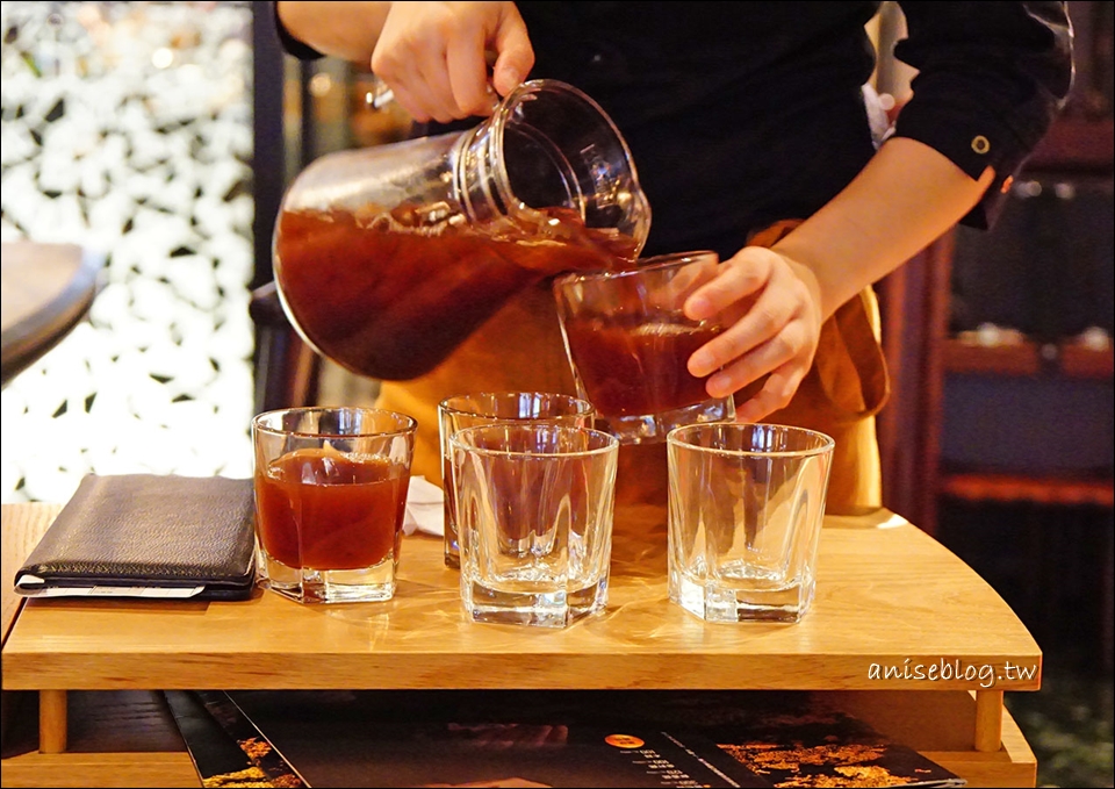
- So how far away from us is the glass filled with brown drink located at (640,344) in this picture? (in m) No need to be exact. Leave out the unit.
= 1.02
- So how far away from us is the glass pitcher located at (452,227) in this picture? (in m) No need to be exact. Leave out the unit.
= 1.05
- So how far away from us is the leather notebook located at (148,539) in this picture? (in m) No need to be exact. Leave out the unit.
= 0.98
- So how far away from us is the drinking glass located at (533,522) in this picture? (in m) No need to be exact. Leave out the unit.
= 0.92
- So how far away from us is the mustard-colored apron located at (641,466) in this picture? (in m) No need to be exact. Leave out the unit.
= 1.17
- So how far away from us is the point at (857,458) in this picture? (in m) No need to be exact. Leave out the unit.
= 1.22
